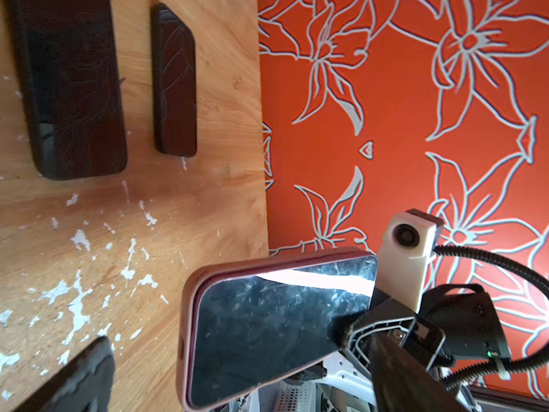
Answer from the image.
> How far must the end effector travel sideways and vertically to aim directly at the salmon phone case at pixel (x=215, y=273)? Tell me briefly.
Go 10 mm left and 1 mm up.
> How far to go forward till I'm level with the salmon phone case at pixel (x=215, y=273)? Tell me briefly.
About 36 mm along the axis.
